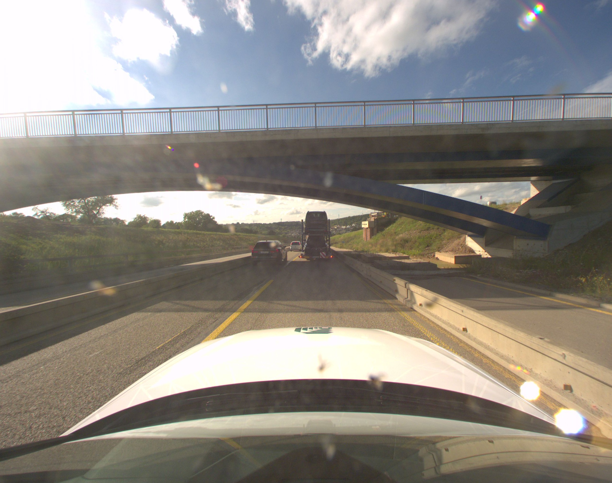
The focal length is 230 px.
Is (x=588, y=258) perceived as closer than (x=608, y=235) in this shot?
Yes

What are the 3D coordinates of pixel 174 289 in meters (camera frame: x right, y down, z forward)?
(-4.49, 1.61, 7.58)

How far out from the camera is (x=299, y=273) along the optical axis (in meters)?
10.8

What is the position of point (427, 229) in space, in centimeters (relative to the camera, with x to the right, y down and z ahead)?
(1508, -137, 2946)

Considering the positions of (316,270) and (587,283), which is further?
(316,270)

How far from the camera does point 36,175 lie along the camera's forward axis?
47.1 ft

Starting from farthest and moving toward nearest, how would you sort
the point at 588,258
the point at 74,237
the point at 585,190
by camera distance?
the point at 74,237
the point at 585,190
the point at 588,258

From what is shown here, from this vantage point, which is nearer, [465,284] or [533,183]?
[465,284]

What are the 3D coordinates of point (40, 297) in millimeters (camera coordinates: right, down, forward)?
(-8595, 1805, 7302)

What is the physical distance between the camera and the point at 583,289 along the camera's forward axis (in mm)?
5581

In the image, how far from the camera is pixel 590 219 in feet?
45.9

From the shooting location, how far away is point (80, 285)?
971cm

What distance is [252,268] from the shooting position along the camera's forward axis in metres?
13.2

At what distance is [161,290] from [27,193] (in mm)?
23947

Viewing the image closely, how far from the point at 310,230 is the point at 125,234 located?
208 ft

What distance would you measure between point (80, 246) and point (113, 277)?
46.0 metres

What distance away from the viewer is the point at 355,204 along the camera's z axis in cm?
2049

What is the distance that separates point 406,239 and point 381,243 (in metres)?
3.52

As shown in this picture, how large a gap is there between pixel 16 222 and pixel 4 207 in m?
35.1

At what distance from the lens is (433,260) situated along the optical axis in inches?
814

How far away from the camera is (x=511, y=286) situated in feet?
23.1

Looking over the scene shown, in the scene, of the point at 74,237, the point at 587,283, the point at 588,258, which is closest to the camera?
the point at 587,283

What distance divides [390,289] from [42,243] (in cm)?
5751
